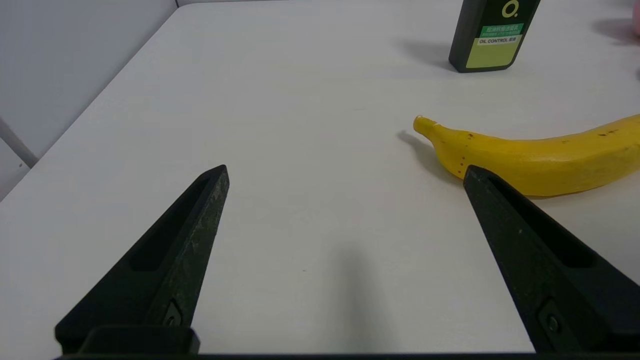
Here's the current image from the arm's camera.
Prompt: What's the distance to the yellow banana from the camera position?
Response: Its depth is about 20.8 cm.

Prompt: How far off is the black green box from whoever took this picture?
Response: Somewhere near 32.1 cm.

